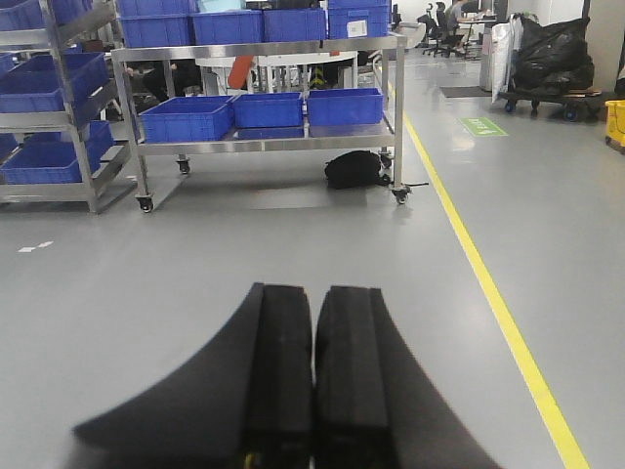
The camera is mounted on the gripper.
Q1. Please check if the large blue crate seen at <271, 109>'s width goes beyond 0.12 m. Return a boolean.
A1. true

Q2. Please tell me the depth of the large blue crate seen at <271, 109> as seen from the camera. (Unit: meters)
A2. 2.89 m

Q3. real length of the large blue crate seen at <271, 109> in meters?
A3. 0.40 m

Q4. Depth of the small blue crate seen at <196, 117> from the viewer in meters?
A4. 2.60 m

